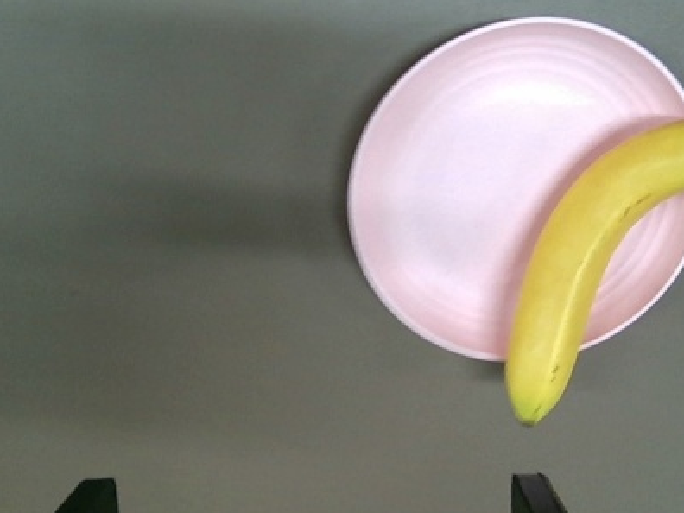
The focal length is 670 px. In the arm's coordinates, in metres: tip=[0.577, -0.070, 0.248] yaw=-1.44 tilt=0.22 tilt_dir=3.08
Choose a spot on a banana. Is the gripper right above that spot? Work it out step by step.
Banana: at (596, 251)
Spot straight below the gripper: (353, 221)
Error right in the picture ≈ 0.128 m
Error up in the picture ≈ -0.008 m
Picture right, in the arm's axes = (cos(yaw), sin(yaw)) = (cos(-1.44), sin(-1.44)) = (0.130, -0.991)
Picture up, in the arm's axes = (-sin(yaw), cos(yaw)) = (0.991, 0.130)
Move = error right · picture right + error up · picture up = 0.128 · (0.130, -0.991) + (-0.008) · (0.991, 0.130) = (0.009, -0.128) m
Goal = tip + move = (0.577, -0.070) + (0.009, -0.128) = (0.586, -0.198) m
Distance to move = √(0.009² + (-0.128)²) = 0.128 m
Lined up (within 0.02 m)? 0.128 ≥ 0.02, so no
